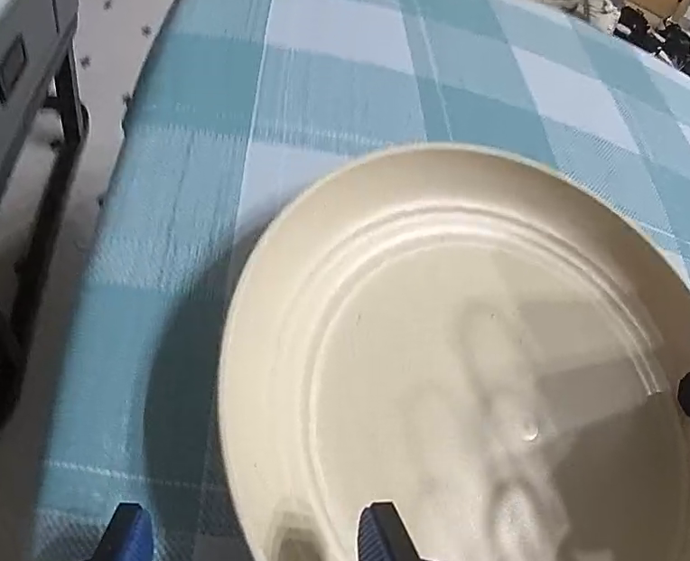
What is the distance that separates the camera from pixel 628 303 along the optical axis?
0.206 metres

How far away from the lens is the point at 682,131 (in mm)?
351

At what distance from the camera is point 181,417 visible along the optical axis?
0.474 ft

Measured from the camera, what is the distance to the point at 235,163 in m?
0.202

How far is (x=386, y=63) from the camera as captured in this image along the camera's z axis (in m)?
0.269

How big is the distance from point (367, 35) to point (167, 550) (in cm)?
26.3

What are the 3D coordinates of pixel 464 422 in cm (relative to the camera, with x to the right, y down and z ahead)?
(3.8, 4.3, 16.6)

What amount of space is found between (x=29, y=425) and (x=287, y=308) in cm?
50.3

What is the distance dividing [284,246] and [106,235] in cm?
6.2

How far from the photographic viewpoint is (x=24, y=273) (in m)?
0.605

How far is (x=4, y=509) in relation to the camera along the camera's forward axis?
1.506 feet

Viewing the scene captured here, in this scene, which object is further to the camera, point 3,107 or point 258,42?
point 3,107

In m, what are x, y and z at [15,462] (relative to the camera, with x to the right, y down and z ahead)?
(-0.347, 0.186, 0.490)

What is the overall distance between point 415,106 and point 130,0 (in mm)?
1042

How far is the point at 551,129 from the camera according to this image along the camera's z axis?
0.280 m

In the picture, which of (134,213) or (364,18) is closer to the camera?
(134,213)

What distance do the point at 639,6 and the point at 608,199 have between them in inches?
97.22

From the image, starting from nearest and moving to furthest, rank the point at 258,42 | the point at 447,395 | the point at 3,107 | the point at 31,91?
1. the point at 447,395
2. the point at 258,42
3. the point at 3,107
4. the point at 31,91

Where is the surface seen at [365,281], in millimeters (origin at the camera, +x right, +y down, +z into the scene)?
(7, 0, 180)

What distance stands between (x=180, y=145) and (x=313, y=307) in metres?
0.087

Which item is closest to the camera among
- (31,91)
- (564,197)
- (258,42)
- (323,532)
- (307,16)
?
(323,532)

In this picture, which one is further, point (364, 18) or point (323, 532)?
point (364, 18)

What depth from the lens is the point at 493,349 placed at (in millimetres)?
182
